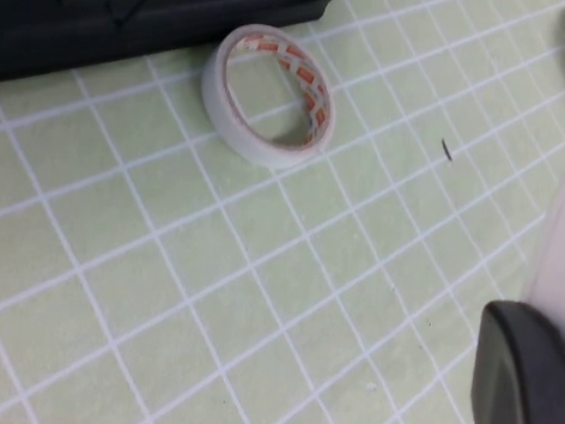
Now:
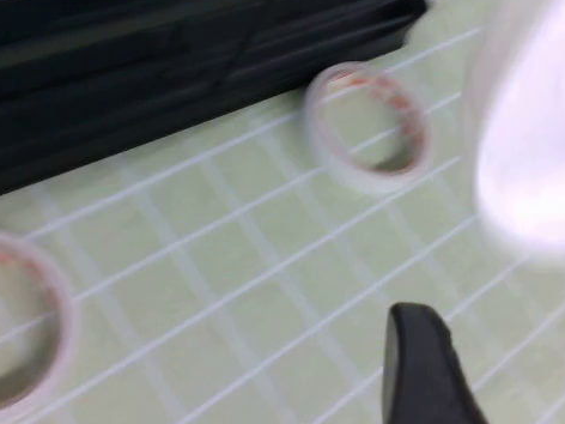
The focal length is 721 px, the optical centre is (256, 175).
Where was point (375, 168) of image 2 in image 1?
[272, 140]
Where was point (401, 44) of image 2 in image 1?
[319, 16]
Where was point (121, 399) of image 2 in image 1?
out of view
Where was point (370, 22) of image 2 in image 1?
out of view
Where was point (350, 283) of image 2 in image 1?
[228, 259]
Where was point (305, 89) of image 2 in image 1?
[214, 46]
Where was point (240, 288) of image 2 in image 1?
[110, 251]
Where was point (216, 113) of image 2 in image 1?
[111, 55]
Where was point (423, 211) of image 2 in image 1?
[313, 192]
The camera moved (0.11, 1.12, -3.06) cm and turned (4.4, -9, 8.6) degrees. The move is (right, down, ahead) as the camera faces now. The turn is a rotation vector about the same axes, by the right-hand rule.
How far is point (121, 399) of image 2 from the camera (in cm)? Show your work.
In image 1: out of view, so can't triangulate
Depth by eye ≈ 35.6 cm
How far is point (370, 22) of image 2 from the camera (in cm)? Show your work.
In image 1: out of view, so can't triangulate
Depth by eye ≈ 52.2 cm
